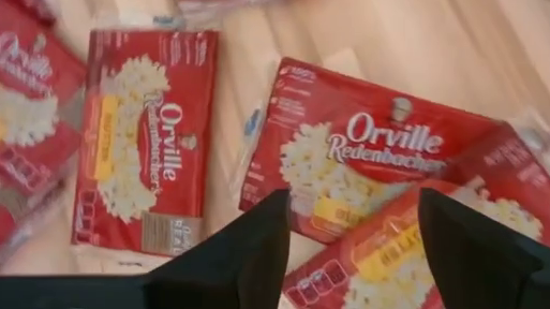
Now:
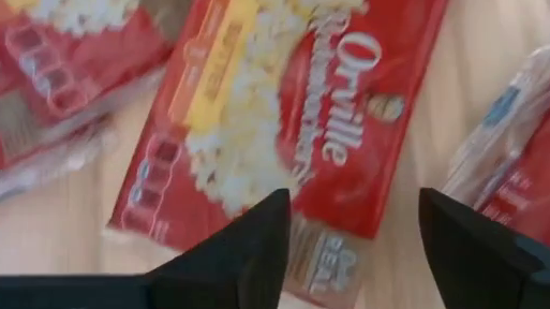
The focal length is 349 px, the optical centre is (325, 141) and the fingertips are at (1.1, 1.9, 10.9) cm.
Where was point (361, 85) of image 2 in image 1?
[176, 132]
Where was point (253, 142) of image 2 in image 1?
[129, 179]
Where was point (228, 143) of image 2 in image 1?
[118, 183]
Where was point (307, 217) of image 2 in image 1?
[162, 212]
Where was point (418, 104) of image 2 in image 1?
[215, 131]
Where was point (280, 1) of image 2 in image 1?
[127, 96]
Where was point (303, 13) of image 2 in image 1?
[140, 99]
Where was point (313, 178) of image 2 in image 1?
[162, 191]
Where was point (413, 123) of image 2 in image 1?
[215, 143]
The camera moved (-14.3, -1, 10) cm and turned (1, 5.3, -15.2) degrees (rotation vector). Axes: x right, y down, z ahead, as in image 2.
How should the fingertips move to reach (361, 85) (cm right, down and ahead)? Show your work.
Match in image 1: (176, 132)
Lens distortion: small
Corrected for the turn = (176, 132) rotated by (-1, -5.3, 15.2) degrees = (144, 93)
Shift in x = 144 - 361 = -217 px
Pixels from centre = 144 - 325 = -181 px
Depth = (focal length * move right - pixels from centre * move ahead) / shift = (349 * (-14.3) - (-181) * 10) / (-217) = (-4990.7 - (-1810)) / (-217) = -3180.7 / (-217) = 14.7 cm
Right of the camera = (x - centre x) * depth / focal length = (361 - 325) * 14.7 / 349 = 1.5 cm
Down from the camera = (y - centre y) * depth / focal length = (85 - 141) * 14.7 / 349 = -2.4 cm
Offset = (right, down, depth) - fingertips = (1.5, -2.4, 14.7) - (1.1, 1.9, 10.9) = (0.4, -4.3, 3.8) cm
Is that point where the fingertips would close? no
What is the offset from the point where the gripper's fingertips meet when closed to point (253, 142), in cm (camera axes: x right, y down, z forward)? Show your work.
Match in image 1: (129, 179)
Lens distortion: small
Corrected for the turn = (129, 179) rotated by (-1, -5.3, 15.2) degrees = (80, 127)
Shift in x = 80 - 253 = -173 px
Pixels from centre = 80 - 325 = -245 px
Depth = (focal length * move right - pixels from centre * move ahead) / shift = (349 * (-14.3) - (-245) * 10) / (-173) = (-4990.7 - (-2450)) / (-173) = -2540.7 / (-173) = 14.7 cm
Right of the camera = (x - centre x) * depth / focal length = (253 - 325) * 14.7 / 349 = -3.0 cm
Down from the camera = (y - centre y) * depth / focal length = (142 - 141) * 14.7 / 349 = 0.0 cm
Offset = (right, down, depth) - fingertips = (-3.0, 0.0, 14.7) - (1.1, 1.9, 10.9) = (-4.1, -1.9, 3.8) cm
Is that point where the fingertips would close? no
